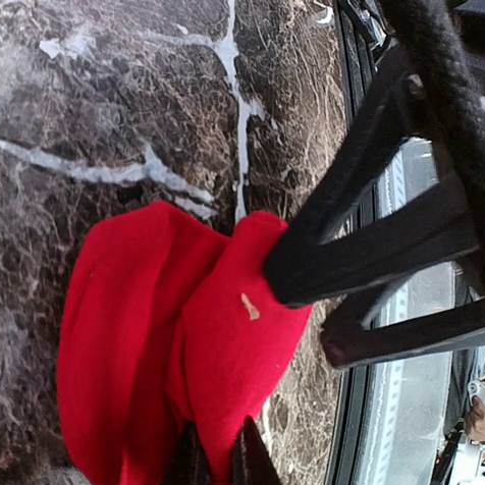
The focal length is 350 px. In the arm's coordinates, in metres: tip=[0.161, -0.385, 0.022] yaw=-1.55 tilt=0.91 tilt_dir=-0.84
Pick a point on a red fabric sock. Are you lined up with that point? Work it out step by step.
Red fabric sock: pixel (177, 335)
Going straight down, the gripper lands at: (190, 417)
Error right in the image: about -0.012 m
Error up in the image: about 0.028 m
Image right, in the arm's axes = (cos(yaw), sin(yaw)) = (cos(-1.55), sin(-1.55)) = (0.021, -1.000)
Image up, in the arm's axes = (-sin(yaw), cos(yaw)) = (1.000, 0.021)
Move = error right * image right + error up * image up = -0.012 * (0.021, -1.000) + 0.028 * (1.000, 0.021) = (0.028, 0.013) m
Target = tip + move = (0.161, -0.385) + (0.028, 0.013) = (0.189, -0.372) m
Distance to move = sqrt(0.028^2 + 0.013^2) = 0.031 m
Lined up (within 0.02 m)? 0.031 >= 0.02, so no
